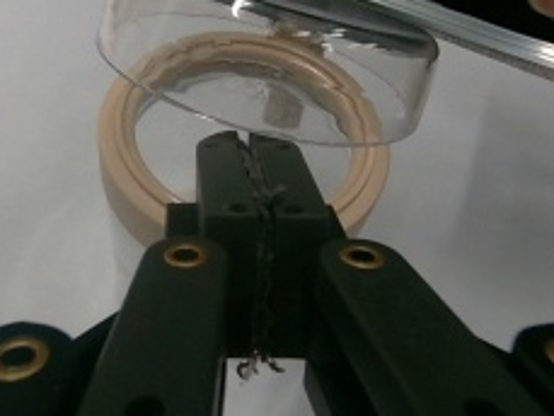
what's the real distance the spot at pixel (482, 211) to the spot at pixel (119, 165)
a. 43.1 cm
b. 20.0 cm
b
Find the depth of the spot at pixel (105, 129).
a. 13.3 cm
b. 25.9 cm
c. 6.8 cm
a
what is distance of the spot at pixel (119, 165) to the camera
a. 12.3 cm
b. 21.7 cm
a
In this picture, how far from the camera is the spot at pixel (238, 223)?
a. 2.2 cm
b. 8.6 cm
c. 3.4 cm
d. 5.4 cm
b
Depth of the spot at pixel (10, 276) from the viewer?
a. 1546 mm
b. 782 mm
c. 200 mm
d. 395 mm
c
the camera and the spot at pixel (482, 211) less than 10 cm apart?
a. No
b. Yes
a
